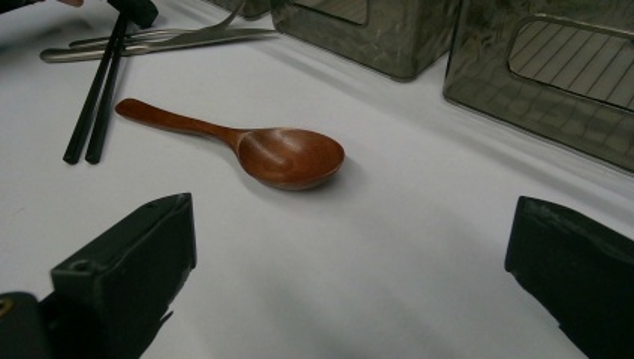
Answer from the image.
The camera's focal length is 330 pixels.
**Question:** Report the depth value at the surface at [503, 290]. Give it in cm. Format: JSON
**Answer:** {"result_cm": 12.5}

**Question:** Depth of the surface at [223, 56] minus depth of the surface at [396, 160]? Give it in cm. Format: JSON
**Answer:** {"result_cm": 10.1}

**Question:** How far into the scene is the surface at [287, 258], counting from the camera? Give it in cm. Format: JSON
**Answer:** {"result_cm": 14.8}

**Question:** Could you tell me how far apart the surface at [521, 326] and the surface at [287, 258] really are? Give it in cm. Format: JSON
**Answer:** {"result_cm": 9.4}

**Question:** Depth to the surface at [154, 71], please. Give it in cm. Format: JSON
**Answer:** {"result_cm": 27.6}

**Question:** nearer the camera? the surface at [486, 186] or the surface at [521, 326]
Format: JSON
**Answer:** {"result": "surface at [521, 326]"}

